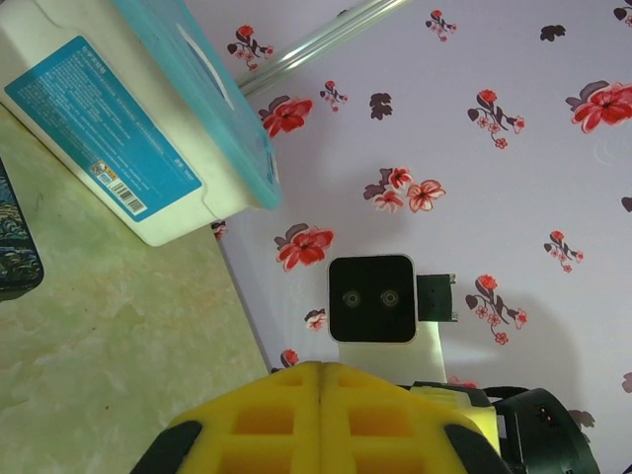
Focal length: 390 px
Between the spot at (x=243, y=167) and the spot at (x=542, y=188), the one that lies farther from the camera is the spot at (x=542, y=188).
The z-distance from the camera to the spot at (x=96, y=365) is 340 mm.
Comparing the spot at (x=181, y=388) with the spot at (x=211, y=349), the object at greater depth is the spot at (x=211, y=349).
From the spot at (x=555, y=300) to the spot at (x=96, y=365) it is 656 mm.
The spot at (x=555, y=300) has a depth from the camera of 632 mm.
